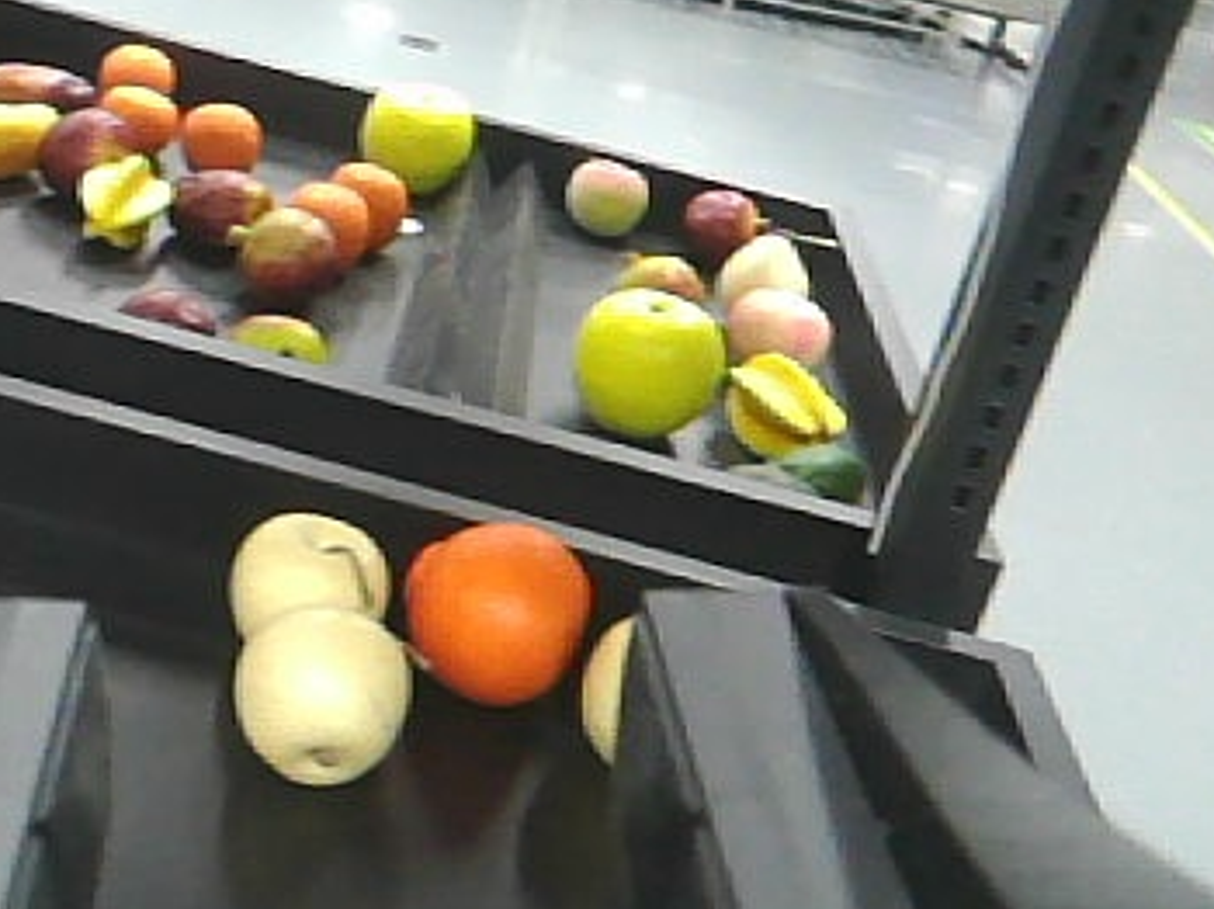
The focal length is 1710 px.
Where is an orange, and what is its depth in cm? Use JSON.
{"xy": [494, 588], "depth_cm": 86.3}
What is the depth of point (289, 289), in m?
1.303
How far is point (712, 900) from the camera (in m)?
0.097
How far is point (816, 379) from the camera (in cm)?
137.4
